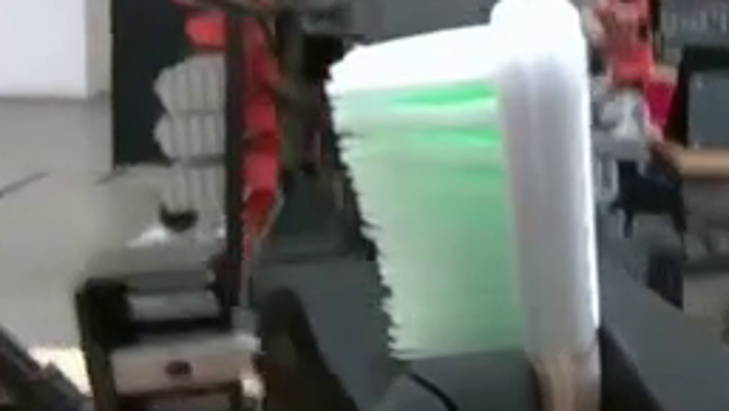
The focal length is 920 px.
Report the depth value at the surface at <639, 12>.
~2.12 meters
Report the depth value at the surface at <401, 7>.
~0.22 meters
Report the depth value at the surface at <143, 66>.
~4.30 meters
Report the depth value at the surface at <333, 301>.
~0.21 meters
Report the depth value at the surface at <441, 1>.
~0.23 meters
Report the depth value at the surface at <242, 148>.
~2.65 meters
